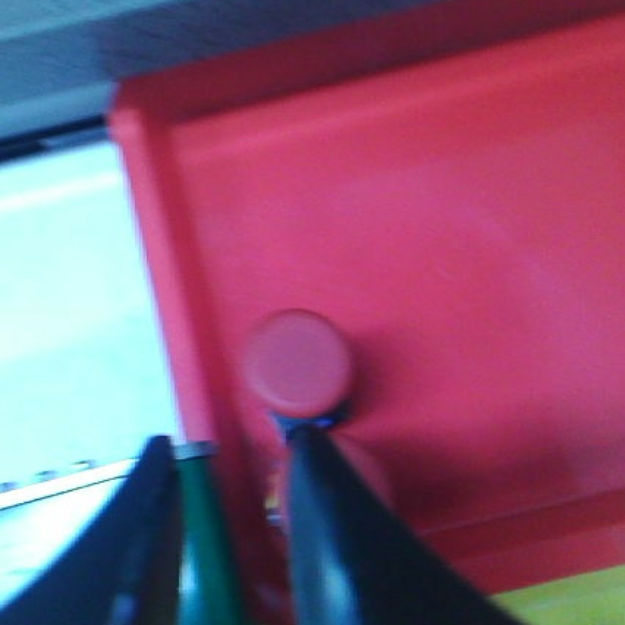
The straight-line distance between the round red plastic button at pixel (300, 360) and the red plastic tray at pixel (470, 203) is 0.144 m.
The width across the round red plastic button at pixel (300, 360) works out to 0.038 m.
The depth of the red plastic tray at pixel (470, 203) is 0.335 m.
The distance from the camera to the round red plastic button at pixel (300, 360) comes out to 0.241 m.
